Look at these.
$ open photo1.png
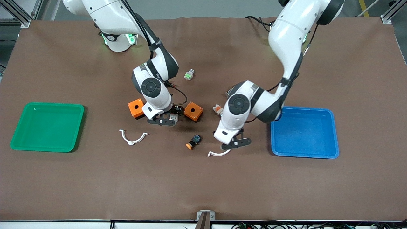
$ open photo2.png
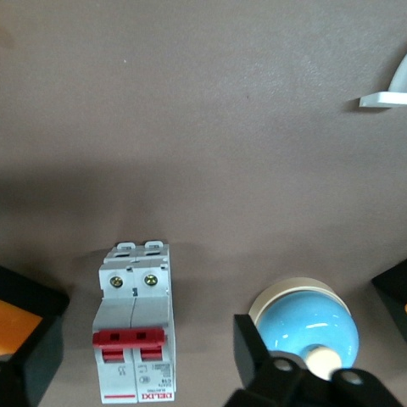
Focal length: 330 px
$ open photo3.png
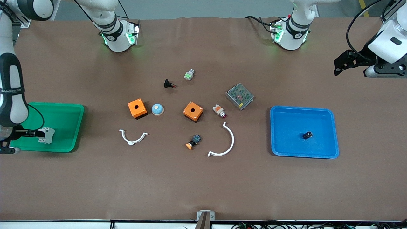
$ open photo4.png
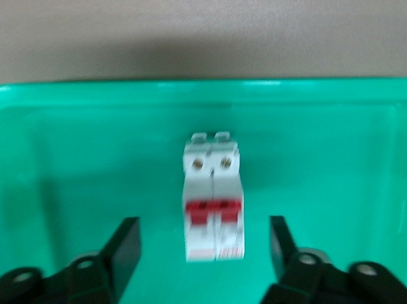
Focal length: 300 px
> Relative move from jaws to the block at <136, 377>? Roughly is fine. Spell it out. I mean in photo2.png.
Zero centimetres left, two centimetres down and one centimetre back.
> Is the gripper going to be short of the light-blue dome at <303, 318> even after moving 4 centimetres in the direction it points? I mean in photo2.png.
No.
